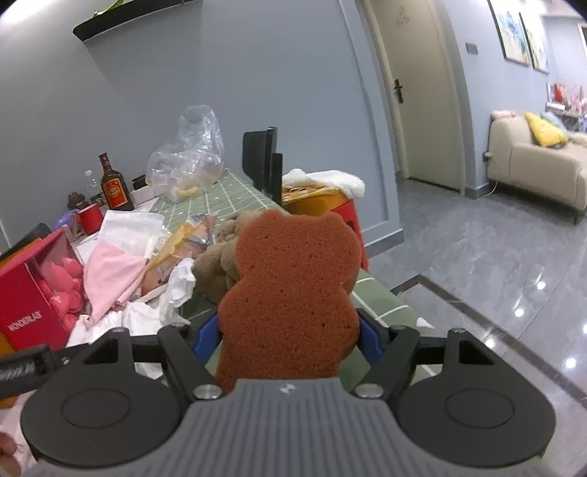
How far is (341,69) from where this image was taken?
116.5 cm

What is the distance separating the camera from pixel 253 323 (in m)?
0.11

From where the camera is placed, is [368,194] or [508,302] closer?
[508,302]

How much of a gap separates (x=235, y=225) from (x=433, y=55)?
2554 millimetres

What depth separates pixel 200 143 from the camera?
902 mm

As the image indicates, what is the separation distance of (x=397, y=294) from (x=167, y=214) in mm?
1128

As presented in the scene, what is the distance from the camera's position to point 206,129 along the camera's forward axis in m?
0.95

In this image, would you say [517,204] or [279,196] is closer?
[279,196]

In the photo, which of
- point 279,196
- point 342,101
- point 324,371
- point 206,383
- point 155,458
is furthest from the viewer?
point 342,101

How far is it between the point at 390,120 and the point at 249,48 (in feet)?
6.61

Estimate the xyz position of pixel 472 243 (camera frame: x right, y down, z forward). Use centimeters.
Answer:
(118.3, -3.2, 148.0)

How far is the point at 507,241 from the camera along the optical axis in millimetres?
1363

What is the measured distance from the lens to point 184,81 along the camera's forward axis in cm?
95.1

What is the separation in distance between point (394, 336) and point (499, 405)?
0.161ft

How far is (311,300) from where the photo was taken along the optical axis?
111 mm

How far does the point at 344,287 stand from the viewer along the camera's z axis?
115 mm

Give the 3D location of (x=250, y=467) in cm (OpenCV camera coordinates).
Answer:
(-0.6, 3.7, 3.6)

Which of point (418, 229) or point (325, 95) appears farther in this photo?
point (418, 229)

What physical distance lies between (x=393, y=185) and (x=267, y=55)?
1.01 meters

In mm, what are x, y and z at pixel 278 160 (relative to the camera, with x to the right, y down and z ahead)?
(-24, -230, 701)

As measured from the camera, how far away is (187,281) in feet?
0.66

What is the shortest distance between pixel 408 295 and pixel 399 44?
238.0cm

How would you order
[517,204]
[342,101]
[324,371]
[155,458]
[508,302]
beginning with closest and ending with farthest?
[155,458] < [324,371] < [508,302] < [342,101] < [517,204]
